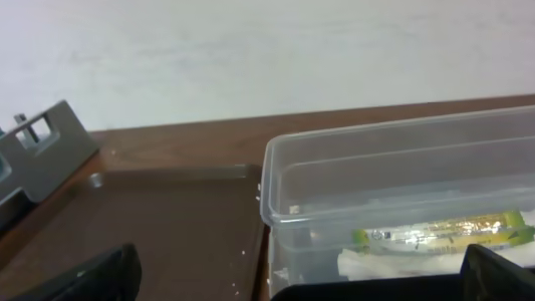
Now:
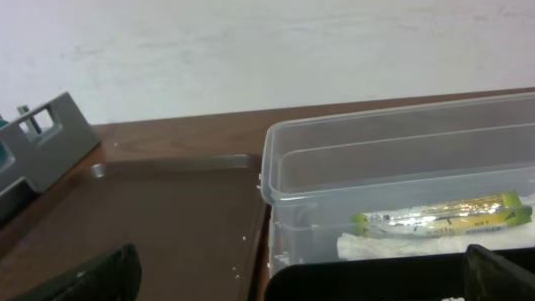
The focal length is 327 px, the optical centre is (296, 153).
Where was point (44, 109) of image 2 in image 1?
[41, 118]
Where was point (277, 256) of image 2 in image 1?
[277, 272]
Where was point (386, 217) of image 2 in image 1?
[388, 234]
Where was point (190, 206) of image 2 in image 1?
[189, 217]
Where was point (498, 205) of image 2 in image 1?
[501, 223]
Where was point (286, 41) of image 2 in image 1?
[286, 48]
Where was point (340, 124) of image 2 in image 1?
[341, 137]
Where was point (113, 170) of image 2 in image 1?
[112, 179]
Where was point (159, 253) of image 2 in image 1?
[157, 267]
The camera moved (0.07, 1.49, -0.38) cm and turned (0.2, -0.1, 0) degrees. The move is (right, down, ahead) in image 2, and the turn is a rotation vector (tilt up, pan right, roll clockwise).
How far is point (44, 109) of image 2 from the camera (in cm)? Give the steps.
In image 1: (41, 118)
Lens distortion: small
Corrected for the turn = (41, 118) rotated by (-0.2, 0.1, 0) degrees = (42, 119)
Shift in y = 119 - 109 = 10 px
Pixels from centre = 119 - 153 = -34 px
Depth = (focal length * move down - pixels from centre * move ahead) / shift = (327 * 1.49 - (-34) * (-0.38)) / 10 = (487.23 - 12.92) / 10 = 474.31 / 10 = 47.4 cm
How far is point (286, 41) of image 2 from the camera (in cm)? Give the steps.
In image 1: (286, 48)
Lens distortion: small
Corrected for the turn = (286, 48) rotated by (-0.2, 0.1, 0) degrees = (287, 49)
Shift in y = 49 - 41 = 8 px, too small to triangulate
Depth by eye: about 56.1 cm
